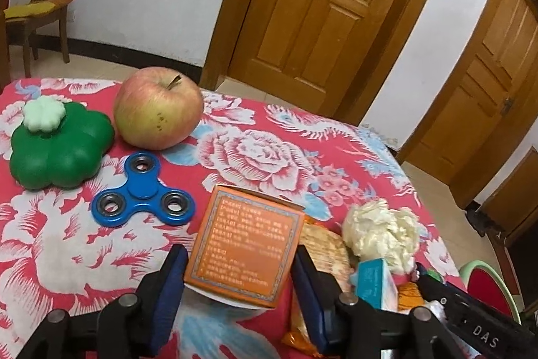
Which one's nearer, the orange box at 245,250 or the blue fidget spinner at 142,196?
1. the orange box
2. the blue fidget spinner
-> 1
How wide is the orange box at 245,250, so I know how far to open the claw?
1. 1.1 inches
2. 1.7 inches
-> 2
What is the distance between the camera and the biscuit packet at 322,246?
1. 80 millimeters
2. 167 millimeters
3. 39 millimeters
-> 2
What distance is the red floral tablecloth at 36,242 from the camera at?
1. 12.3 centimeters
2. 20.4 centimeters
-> 1
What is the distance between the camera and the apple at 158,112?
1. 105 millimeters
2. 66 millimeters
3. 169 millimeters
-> 3
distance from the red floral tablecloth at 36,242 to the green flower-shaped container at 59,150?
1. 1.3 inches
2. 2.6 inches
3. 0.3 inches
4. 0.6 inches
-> 2
